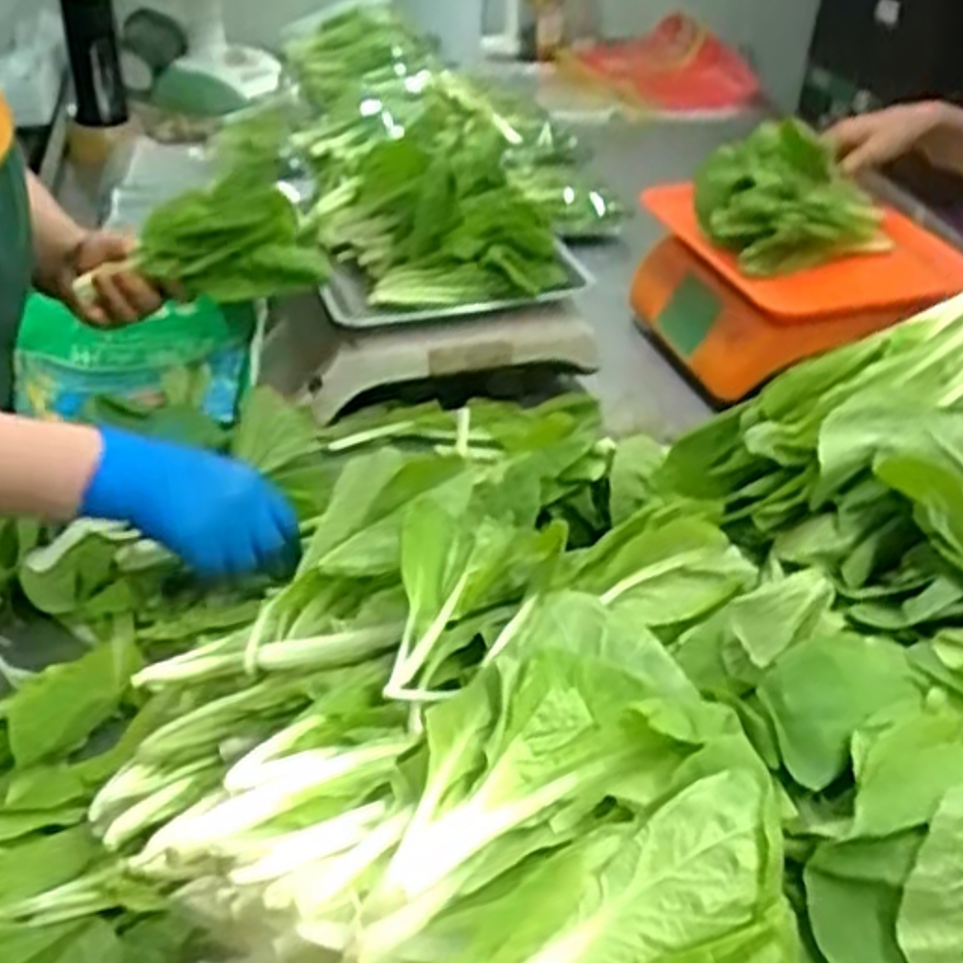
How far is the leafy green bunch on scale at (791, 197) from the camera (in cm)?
112.4
